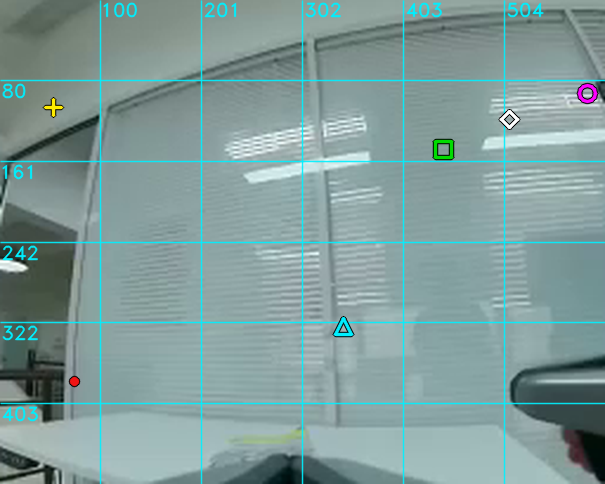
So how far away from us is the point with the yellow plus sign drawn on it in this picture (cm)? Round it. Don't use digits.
one hundred seventy-four centimetres
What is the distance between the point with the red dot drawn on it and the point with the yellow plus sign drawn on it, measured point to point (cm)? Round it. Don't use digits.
one hundred fifty-three centimetres
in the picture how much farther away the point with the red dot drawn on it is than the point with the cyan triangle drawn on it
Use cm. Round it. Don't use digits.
twenty centimetres
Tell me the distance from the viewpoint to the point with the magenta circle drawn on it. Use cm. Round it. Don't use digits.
one hundred one centimetres
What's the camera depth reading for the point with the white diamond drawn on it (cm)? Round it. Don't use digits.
one hundred seven centimetres
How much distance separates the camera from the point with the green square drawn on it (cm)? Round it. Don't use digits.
one hundred ten centimetres
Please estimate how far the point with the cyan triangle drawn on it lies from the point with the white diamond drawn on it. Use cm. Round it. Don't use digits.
eighty-six centimetres
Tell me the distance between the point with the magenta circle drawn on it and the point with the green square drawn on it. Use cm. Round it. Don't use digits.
fifty-seven centimetres
